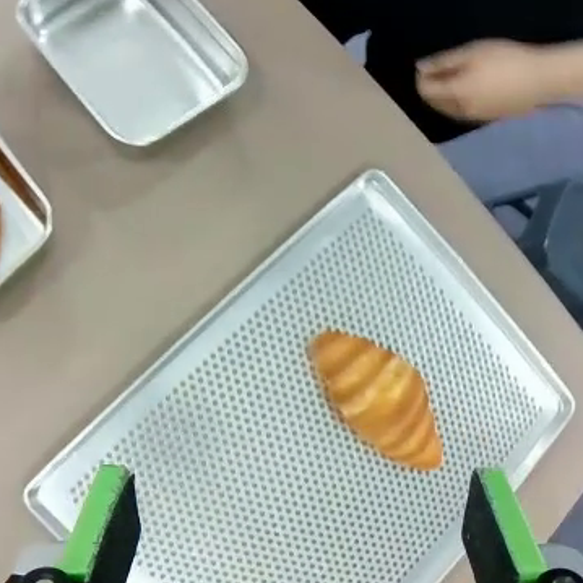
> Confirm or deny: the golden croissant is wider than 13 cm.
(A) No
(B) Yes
(A) No
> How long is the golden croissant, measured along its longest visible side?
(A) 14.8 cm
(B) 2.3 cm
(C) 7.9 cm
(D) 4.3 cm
(A) 14.8 cm
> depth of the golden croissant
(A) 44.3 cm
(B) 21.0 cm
(A) 44.3 cm
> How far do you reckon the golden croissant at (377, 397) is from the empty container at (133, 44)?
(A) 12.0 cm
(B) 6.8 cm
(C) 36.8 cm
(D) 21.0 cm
(C) 36.8 cm
